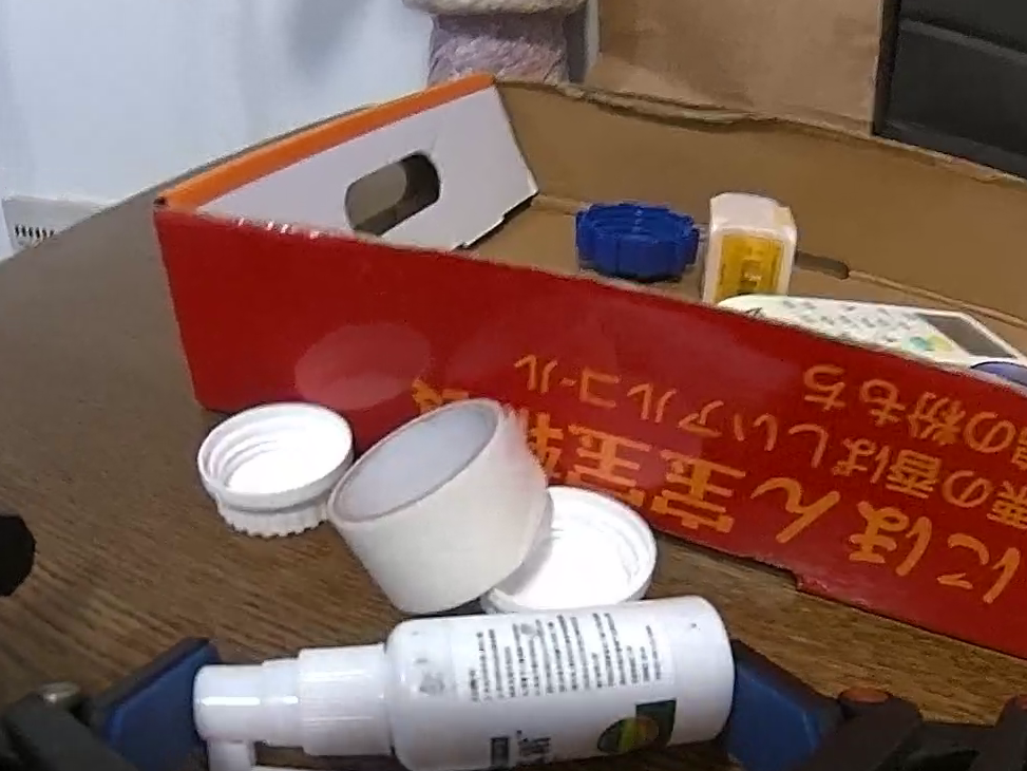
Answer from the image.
With a barrier placed midway between the white lid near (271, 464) and the tape roll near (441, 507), which side of it in the image, left or right, would the arm reach to grab the white lid? Format: JSON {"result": "left"}
A vertical partition drawn in the image halfway between the tape roll and the white lid splits the picture in two. Which part holds the white lid: left or right? Format: JSON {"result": "left"}
To lose sight of the red cardboard box near (934, 497) as quickly as possible by panning, which way should the camera go, left or right? Format: JSON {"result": "left"}
